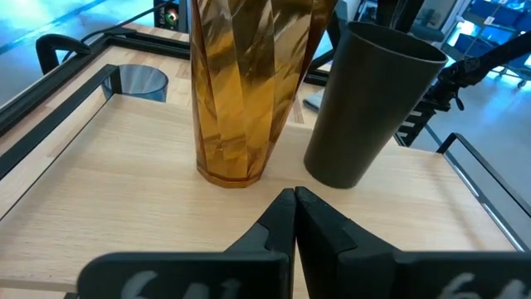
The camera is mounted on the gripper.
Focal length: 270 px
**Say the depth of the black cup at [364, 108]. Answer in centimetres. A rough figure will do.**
roughly 19 centimetres

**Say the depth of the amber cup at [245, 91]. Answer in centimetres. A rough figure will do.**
roughly 16 centimetres

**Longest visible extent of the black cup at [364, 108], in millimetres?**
roughly 145 millimetres

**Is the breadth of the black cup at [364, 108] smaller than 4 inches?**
yes

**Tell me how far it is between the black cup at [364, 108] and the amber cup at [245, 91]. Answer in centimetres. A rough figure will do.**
roughly 9 centimetres

